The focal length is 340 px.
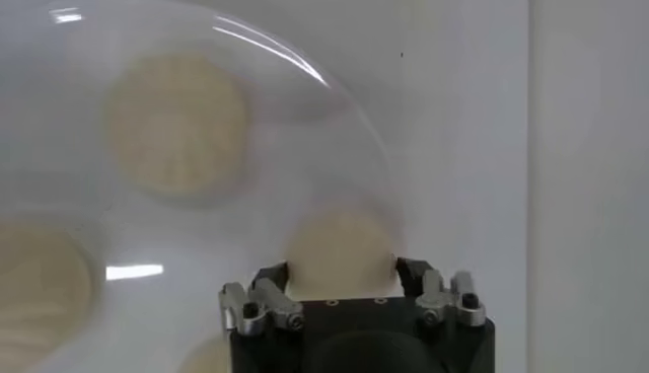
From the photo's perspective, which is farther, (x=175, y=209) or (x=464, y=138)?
(x=464, y=138)

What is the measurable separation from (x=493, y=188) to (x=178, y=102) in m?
0.299

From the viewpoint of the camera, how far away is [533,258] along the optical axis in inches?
14.27

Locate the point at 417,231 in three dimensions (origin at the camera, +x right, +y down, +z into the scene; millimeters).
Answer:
(81, 35, 301)

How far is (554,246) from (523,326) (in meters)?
0.093

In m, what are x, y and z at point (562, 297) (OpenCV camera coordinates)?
(0.252, 0.112, 0.353)

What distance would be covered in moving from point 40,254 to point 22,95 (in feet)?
0.342

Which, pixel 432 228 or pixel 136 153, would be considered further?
pixel 432 228

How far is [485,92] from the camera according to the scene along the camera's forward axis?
0.336 m

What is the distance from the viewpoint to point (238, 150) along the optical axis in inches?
9.37

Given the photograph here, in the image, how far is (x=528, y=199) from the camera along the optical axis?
1.186 ft

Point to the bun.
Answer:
(340, 248)

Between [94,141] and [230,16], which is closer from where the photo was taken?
[94,141]

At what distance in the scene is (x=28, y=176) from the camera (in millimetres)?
222

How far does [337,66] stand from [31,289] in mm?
253

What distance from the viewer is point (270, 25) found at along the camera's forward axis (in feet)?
0.822

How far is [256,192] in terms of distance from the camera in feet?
0.806

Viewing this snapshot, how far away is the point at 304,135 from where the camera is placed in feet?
0.846
